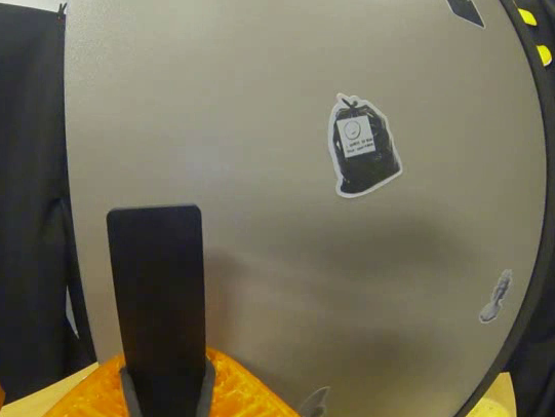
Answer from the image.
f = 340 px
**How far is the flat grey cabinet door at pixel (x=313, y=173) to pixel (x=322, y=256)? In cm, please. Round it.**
About 4 cm apart.

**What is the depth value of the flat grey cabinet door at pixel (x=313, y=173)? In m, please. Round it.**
It's about 0.14 m away.

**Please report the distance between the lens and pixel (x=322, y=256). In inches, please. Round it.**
Close to 6 in.

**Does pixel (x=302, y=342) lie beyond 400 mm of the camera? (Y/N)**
N

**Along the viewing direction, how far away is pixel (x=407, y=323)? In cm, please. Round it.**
15 cm or so.

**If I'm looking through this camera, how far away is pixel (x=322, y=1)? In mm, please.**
Somewhere near 127 mm.

